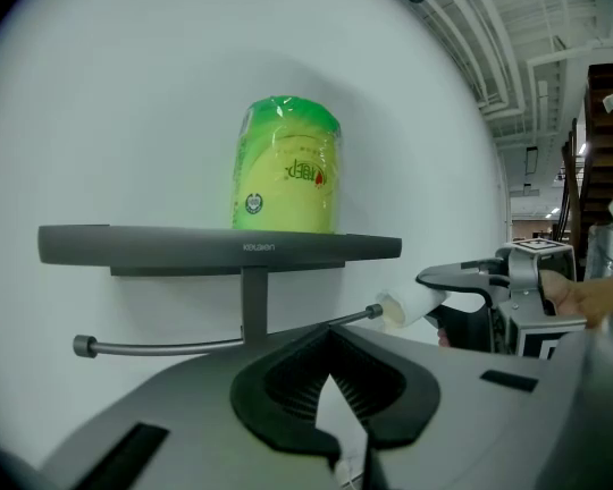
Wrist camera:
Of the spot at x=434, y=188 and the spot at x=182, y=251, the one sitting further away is the spot at x=434, y=188.
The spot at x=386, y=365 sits 57 millimeters from the camera.
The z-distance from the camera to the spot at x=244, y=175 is 113 millimeters.
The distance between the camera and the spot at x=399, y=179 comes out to 274 millimeters.
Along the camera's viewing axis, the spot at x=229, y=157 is 163 millimeters out.
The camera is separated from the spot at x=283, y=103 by 103 millimeters.
